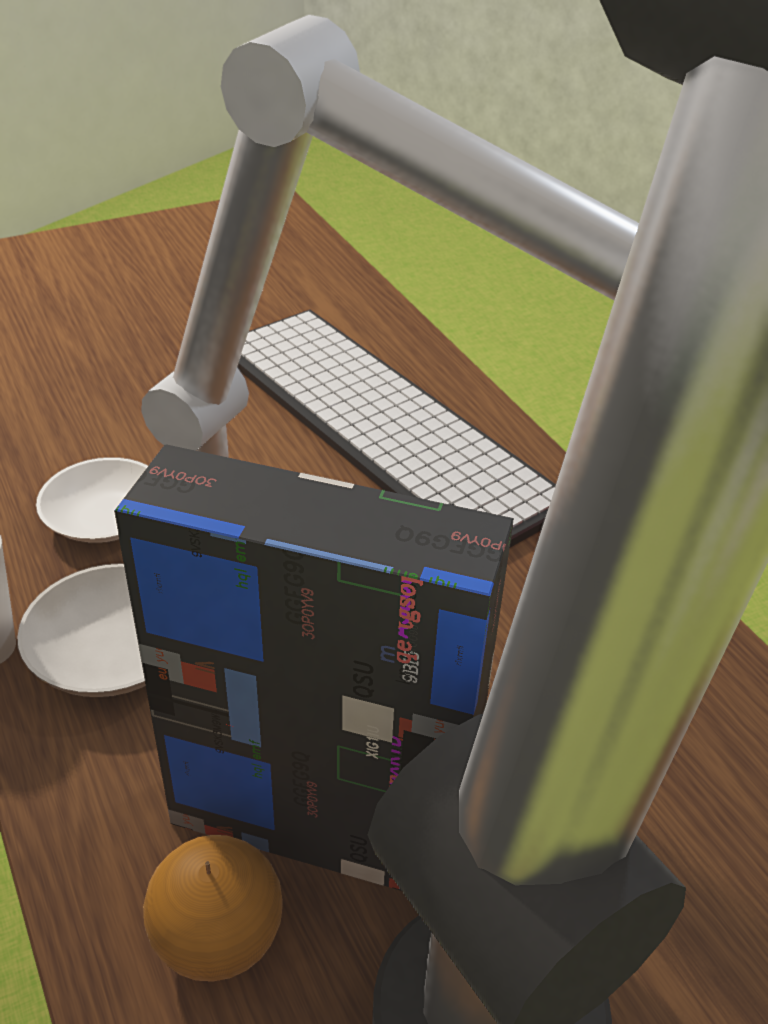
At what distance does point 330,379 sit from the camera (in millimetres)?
1108

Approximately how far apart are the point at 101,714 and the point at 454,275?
97.32 inches

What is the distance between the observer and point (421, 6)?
11.307 ft

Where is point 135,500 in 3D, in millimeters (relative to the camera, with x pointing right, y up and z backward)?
(-128, 6, -537)

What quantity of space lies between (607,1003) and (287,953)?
19.5 centimetres

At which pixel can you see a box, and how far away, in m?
[302, 644], 0.555 m

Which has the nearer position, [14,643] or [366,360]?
[14,643]

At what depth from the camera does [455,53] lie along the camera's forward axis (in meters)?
3.457

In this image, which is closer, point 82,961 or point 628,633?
point 628,633

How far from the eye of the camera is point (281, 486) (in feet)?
1.802

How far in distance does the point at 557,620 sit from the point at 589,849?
115 mm

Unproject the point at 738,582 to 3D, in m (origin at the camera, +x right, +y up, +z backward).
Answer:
(0.120, -0.024, -0.355)

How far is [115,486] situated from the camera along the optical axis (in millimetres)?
977

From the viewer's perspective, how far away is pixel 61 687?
761 mm

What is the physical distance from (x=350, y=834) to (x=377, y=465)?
0.425 metres

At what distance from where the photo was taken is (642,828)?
725 mm

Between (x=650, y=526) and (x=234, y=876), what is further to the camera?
(x=234, y=876)

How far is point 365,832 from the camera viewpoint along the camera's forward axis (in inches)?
25.67
